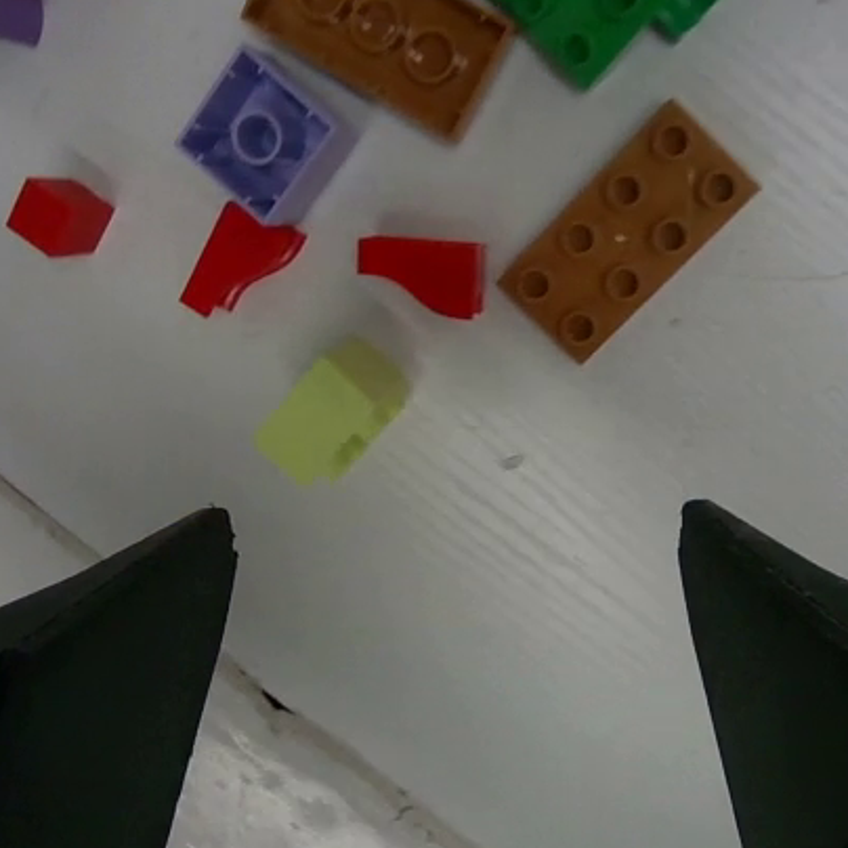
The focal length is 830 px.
Q1. Of the purple lego at pixel (273,145) and the lime-yellow lego at pixel (347,397), which one is farther from the gripper's fingertips?
A) the lime-yellow lego B) the purple lego
A1. B) the purple lego

Q2. Moving the red lego at pixel (441,273) horizontally to reach the purple lego at pixel (273,145): right or left?
A) left B) right
A2. A) left

Q3. Considering only the vertical axis of the image, is the red lego at pixel (441,273) down or up from the purple lego at pixel (273,145)?
A) up B) down
A3. B) down

